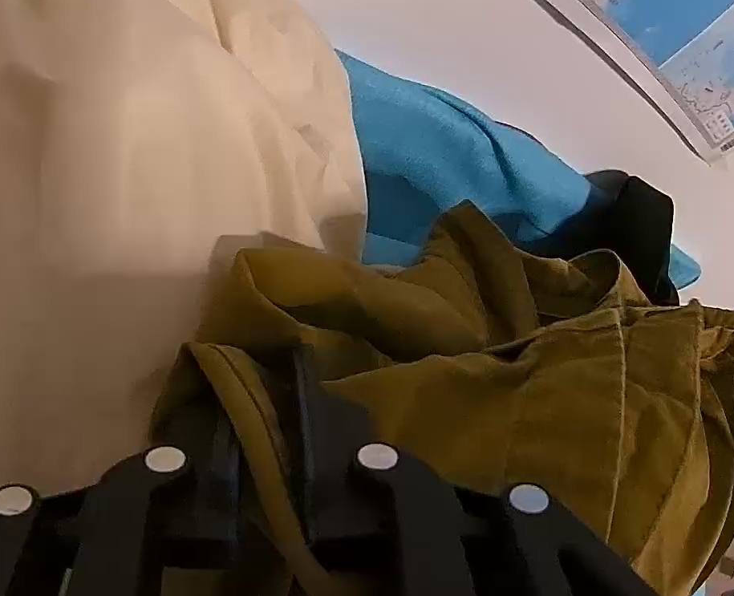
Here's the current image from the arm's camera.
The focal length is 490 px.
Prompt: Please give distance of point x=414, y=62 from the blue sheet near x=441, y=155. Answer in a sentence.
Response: From point x=414, y=62 to the blue sheet near x=441, y=155 it is 72mm.

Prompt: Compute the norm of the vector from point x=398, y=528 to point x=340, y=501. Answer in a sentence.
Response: Taking depth into account, point x=398, y=528 and point x=340, y=501 are 12mm apart.

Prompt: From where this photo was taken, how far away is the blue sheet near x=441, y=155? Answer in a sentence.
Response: Measured from the camera, the blue sheet near x=441, y=155 is 304mm away.

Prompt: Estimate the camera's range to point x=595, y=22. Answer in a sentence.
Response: Along the camera's viewing axis, point x=595, y=22 is 225mm out.

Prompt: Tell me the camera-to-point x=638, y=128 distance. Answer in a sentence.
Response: Point x=638, y=128 sits 305mm from the camera.

